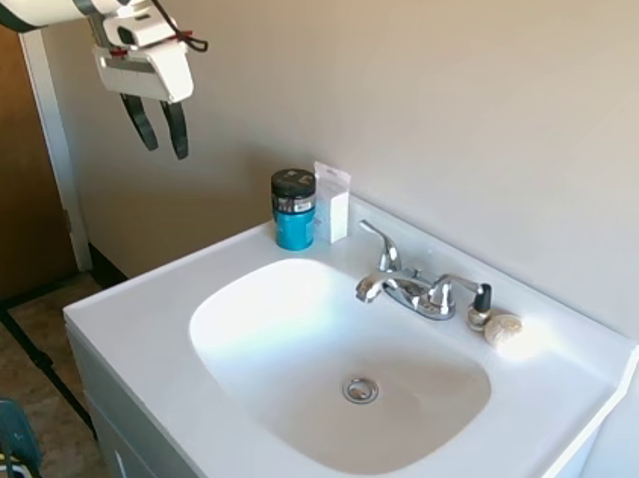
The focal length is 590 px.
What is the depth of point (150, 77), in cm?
80.7
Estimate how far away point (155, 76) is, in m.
0.796
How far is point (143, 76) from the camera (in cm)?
81.9
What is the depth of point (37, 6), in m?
0.674
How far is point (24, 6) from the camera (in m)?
0.671
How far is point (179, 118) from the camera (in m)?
0.855
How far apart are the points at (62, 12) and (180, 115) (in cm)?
20.6
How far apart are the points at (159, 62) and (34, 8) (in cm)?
15.2
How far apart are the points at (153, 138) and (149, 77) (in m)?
0.147
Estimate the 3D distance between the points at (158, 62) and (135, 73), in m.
0.081
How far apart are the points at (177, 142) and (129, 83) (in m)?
0.108
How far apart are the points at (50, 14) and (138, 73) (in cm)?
14.9
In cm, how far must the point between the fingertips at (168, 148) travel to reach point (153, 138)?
4.2
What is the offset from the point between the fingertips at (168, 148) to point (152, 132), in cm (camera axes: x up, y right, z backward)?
2.9, -3.1, -1.5
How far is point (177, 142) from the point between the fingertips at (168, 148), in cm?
5.6
